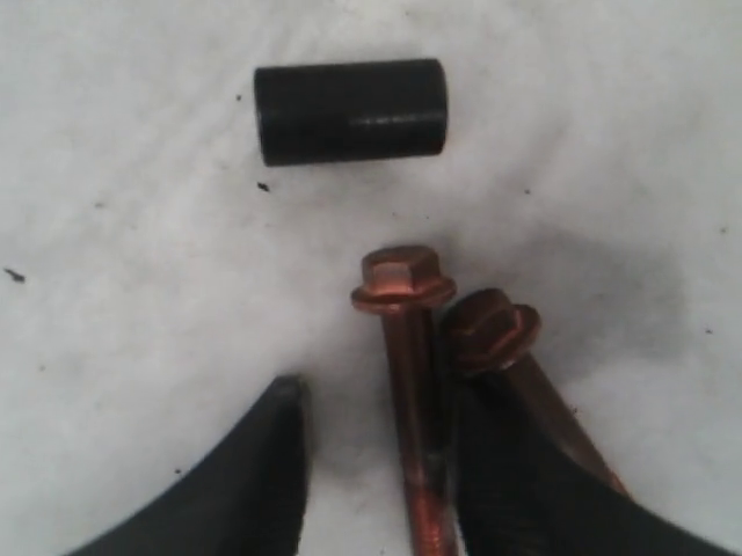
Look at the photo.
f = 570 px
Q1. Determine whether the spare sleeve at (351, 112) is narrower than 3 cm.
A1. yes

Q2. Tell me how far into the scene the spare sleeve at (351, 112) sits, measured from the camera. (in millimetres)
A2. 101 mm

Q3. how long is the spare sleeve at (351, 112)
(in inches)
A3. 1.3 in

